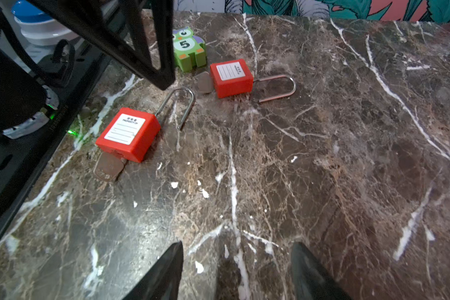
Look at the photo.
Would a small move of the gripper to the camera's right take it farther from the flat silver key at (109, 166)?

Yes.

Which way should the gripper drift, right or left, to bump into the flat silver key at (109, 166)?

Left.

